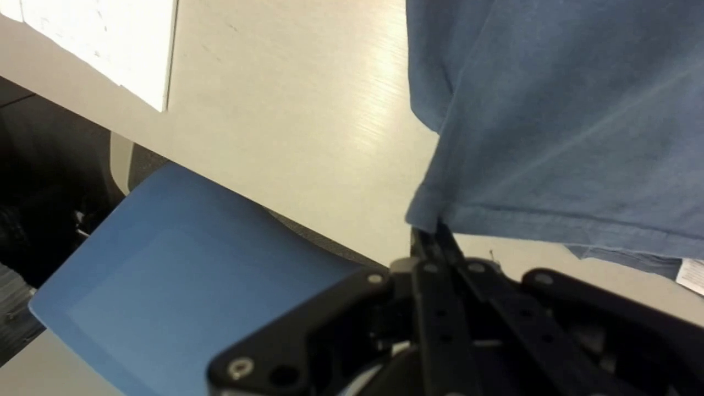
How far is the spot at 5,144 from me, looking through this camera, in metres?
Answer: 2.004 m
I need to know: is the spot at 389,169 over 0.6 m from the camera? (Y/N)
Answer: N
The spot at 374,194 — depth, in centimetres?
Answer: 38.8 cm
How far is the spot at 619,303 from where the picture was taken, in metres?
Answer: 0.108 m
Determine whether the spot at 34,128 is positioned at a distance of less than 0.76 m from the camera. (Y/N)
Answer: N
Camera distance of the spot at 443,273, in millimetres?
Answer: 125 mm
